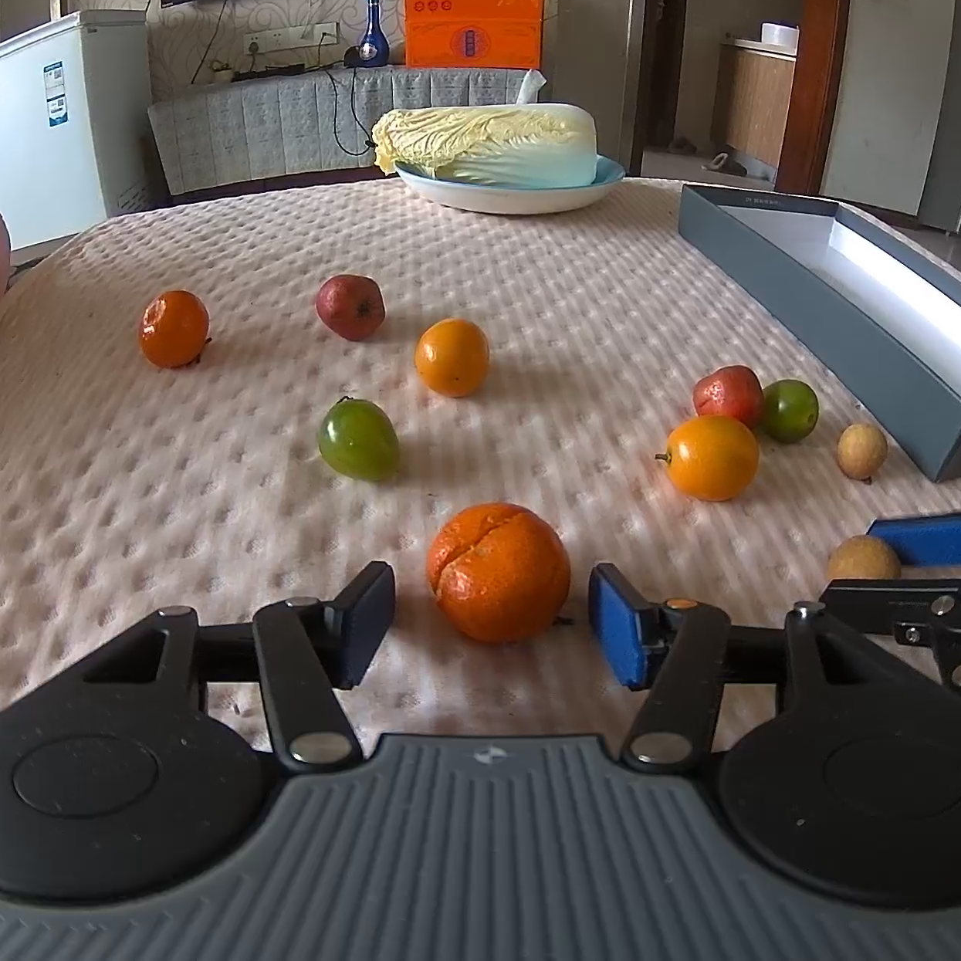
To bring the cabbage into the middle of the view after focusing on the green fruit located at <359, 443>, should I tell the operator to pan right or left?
right
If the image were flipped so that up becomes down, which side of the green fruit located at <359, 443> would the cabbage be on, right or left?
right
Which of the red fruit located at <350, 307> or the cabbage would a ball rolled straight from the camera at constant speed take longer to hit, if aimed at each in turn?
the cabbage
